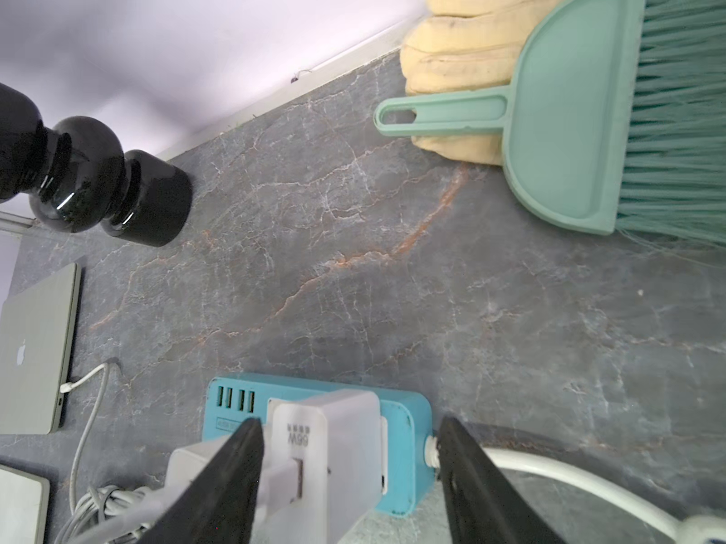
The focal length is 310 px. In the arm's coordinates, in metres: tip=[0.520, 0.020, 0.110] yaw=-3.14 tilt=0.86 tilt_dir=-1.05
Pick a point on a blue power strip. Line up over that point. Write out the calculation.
Blue power strip: at (237, 397)
Where the gripper would land: (417, 407)
Gap right in the image ≈ -0.124 m
Gap up in the image ≈ -0.003 m
Image right, in the arm's axes = (cos(yaw), sin(yaw)) = (cos(-3.14), sin(-3.14)) = (-1.000, -0.002)
Image up, in the arm's axes = (-sin(yaw), cos(yaw)) = (0.002, -1.000)
Move = gap right × image right + gap up × image up = -0.124 × (-1.000, -0.002) + (-0.003) × (0.002, -1.000) = (0.124, 0.003) m
Target = tip + move = (0.520, 0.020) + (0.124, 0.003) = (0.644, 0.023) m
Length of the move = √(0.124² + 0.003²) = 0.124 m
Lined up already (within 0.02 m)? 0.124 ≥ 0.02, so no
